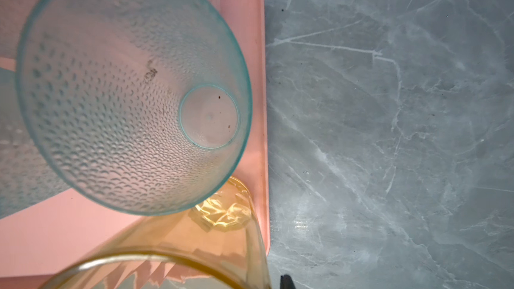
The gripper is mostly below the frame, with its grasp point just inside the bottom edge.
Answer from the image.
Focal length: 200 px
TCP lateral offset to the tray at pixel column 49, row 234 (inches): 8 left
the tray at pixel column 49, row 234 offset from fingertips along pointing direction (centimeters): 8
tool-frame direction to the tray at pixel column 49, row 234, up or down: down
